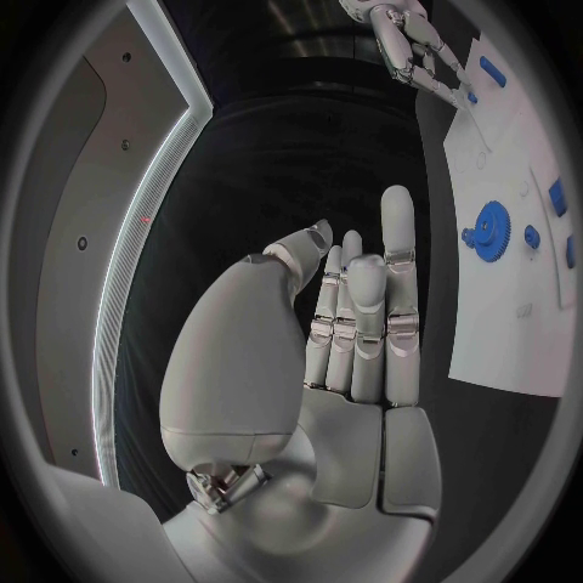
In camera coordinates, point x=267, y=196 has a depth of 555 mm.
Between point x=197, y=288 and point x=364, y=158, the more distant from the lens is point x=197, y=288.
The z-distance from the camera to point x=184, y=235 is 666 mm.
